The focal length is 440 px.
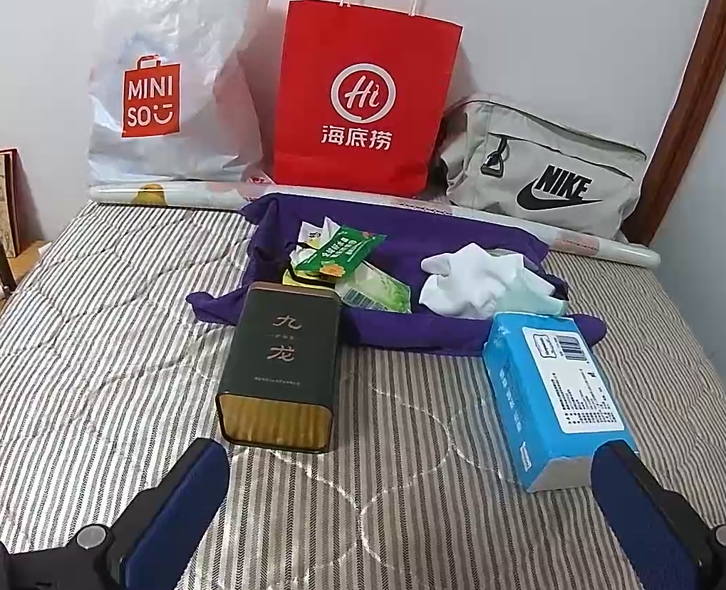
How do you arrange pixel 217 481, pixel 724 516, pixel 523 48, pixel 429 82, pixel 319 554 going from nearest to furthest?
1. pixel 217 481
2. pixel 319 554
3. pixel 724 516
4. pixel 429 82
5. pixel 523 48

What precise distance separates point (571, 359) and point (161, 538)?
13.91 inches

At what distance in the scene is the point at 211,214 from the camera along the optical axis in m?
0.551

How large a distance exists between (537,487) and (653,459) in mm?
155

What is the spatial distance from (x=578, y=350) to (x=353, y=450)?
21.7cm

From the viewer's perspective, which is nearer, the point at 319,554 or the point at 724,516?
the point at 319,554

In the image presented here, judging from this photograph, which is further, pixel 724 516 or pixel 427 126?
pixel 427 126

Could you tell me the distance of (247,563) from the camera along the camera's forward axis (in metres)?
0.241

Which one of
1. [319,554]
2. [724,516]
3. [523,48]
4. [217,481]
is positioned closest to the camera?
[217,481]

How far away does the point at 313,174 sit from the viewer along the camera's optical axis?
615 mm

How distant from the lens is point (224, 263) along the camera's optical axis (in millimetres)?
477

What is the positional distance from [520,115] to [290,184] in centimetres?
35.2

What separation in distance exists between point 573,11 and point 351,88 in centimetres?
40.9

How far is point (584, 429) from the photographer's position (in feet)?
0.944

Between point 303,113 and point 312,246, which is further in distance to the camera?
point 303,113

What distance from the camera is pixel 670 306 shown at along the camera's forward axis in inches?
22.35

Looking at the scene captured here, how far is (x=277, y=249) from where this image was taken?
1.582ft

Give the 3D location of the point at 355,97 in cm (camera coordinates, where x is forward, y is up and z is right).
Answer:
(54.4, 26.4, -1.5)

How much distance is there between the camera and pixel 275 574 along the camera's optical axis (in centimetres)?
23.8

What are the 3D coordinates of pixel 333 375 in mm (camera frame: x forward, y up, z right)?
(299, -55, -21)

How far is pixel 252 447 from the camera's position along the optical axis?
310 millimetres

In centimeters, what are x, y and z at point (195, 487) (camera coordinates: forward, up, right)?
(9.0, -4.4, -4.0)

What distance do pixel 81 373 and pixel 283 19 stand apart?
0.542m
